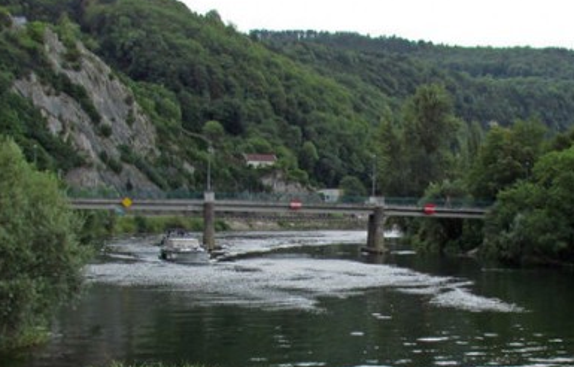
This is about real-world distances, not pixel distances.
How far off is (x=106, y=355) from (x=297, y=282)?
97.1 feet

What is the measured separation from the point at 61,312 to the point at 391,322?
16.4m

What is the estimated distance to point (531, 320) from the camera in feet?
136

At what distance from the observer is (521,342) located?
113 feet

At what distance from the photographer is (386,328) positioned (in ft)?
126

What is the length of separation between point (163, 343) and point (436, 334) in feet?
36.8

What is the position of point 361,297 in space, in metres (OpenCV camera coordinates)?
(4.35, 6.66, 51.33)

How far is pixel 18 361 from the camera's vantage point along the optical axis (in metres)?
30.4

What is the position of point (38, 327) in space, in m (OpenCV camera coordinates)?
(-9.10, 5.32, 33.37)

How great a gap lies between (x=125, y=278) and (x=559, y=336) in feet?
116

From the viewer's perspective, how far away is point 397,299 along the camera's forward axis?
50.6 m

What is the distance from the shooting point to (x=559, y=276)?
67.4 m

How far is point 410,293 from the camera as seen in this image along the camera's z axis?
54.0m

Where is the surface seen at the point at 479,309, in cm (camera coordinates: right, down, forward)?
(1010, 661, 4565)

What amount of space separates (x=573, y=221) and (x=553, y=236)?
127 inches

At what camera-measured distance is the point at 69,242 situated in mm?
31898

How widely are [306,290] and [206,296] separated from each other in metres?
6.84

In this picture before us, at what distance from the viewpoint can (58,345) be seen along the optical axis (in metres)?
34.8
